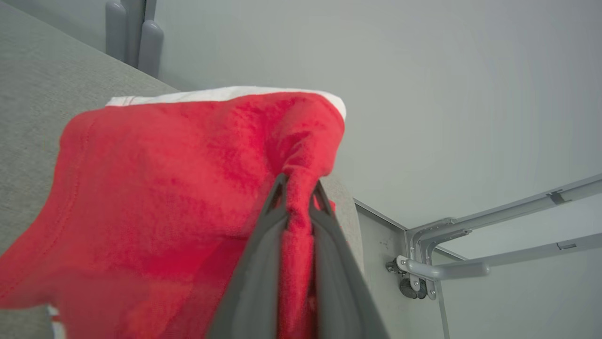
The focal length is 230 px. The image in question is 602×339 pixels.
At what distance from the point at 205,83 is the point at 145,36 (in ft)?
0.453

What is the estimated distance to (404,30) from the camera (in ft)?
1.311

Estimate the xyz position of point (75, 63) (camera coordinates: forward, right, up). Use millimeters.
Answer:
(207, -211, 97)

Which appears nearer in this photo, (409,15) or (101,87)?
(101,87)

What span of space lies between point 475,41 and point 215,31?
472 mm

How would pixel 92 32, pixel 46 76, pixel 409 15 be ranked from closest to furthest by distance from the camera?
pixel 46 76
pixel 409 15
pixel 92 32

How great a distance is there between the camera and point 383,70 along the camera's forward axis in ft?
1.515

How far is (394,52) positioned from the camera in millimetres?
431

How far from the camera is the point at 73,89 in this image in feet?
0.626

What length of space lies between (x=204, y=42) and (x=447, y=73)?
0.481 metres

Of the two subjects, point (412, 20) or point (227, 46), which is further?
point (227, 46)

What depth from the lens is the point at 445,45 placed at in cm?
40.9

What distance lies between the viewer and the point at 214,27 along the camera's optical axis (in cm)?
42.8

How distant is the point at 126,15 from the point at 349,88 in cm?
45.4

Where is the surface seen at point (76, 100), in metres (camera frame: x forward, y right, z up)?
(0.187, -0.188, 0.056)

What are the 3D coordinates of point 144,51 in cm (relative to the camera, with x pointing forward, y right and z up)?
(47.7, -32.8, 24.3)

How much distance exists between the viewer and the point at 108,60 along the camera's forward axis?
0.232 meters

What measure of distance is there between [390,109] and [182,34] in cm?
46.2

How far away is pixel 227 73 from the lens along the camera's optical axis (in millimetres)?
502

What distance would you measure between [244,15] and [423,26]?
12.37 inches

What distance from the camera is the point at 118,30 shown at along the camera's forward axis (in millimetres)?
433

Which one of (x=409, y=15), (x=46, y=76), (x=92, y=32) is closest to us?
(x=46, y=76)

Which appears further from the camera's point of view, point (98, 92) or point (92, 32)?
point (92, 32)
